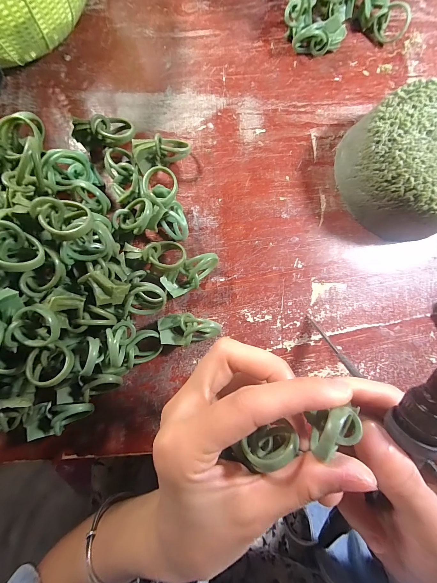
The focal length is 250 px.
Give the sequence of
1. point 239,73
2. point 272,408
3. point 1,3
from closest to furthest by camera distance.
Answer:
point 272,408
point 1,3
point 239,73

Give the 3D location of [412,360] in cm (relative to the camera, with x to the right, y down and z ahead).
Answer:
(15.8, 5.6, 20.4)

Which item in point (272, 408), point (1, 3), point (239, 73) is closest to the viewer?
point (272, 408)

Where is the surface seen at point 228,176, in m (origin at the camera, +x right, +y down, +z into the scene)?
(0.008, -0.096, 0.208)

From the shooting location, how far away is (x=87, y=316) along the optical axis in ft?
0.521

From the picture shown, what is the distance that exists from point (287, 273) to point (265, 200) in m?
0.064

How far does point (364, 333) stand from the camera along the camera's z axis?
0.666 ft

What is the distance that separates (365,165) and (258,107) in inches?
4.08

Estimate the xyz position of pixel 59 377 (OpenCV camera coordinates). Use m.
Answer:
(-0.090, 0.049, 0.142)

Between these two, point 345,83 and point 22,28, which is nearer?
point 22,28

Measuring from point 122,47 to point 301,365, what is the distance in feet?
0.999

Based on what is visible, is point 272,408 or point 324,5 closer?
point 272,408

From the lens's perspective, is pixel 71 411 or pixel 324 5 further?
pixel 324 5

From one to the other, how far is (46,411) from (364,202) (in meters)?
0.278

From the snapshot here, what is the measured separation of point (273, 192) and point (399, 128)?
3.61 inches

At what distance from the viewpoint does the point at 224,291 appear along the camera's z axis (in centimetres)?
20.0

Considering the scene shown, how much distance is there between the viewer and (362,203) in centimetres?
19.7

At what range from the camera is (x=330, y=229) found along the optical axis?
210mm

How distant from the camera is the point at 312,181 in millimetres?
213

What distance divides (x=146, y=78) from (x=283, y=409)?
0.880 ft

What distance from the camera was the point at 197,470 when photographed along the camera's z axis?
0.340ft

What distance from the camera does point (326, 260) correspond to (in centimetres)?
20.8

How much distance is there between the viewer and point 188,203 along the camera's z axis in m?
0.204
